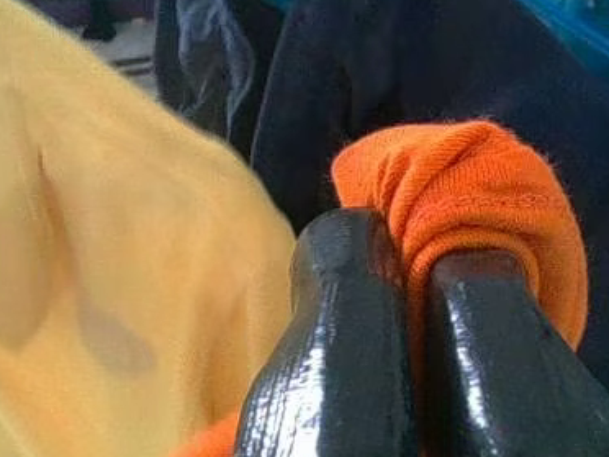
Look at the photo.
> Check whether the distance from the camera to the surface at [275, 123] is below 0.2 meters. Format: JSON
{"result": false}
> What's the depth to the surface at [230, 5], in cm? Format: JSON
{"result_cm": 37.7}
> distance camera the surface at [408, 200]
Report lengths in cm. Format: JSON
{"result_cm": 8.4}
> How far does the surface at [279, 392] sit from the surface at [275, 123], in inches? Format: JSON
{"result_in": 11.1}
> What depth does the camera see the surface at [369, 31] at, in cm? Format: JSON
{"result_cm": 32.3}
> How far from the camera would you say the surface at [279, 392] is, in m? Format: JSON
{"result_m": 0.064}
